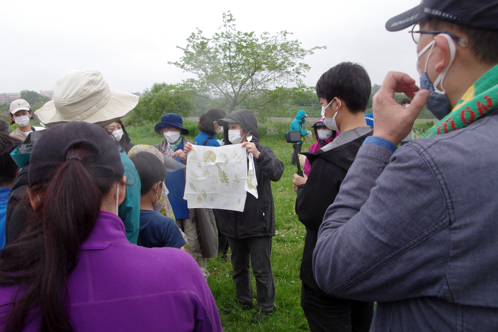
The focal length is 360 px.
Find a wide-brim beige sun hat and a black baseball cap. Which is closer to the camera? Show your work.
Wide-brim beige sun hat: at (85, 100), depth ≈ 134.2 cm
Black baseball cap: at (68, 140), depth ≈ 81.0 cm
Depths: 81.0 < 134.2
Closer: black baseball cap
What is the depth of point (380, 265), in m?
0.665
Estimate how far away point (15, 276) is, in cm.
70.1
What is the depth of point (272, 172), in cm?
199.9
